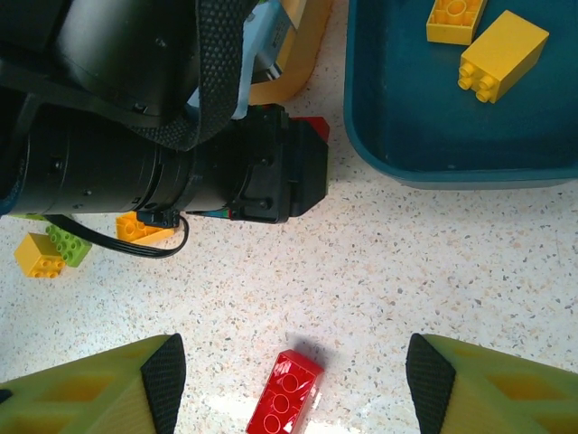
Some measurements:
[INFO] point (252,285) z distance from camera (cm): 30
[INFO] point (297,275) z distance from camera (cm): 29
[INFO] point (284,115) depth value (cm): 19
